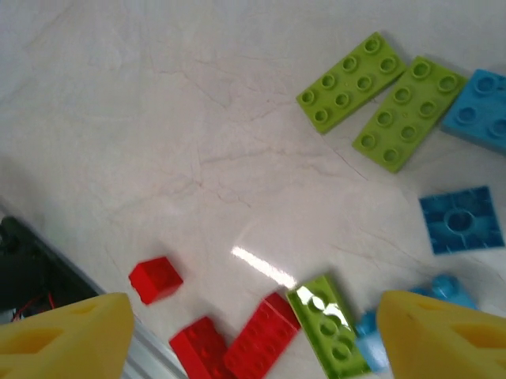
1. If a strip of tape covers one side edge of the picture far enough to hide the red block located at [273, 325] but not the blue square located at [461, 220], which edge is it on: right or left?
left
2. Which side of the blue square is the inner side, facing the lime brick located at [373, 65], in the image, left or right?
left
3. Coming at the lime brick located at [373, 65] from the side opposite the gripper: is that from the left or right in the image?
right
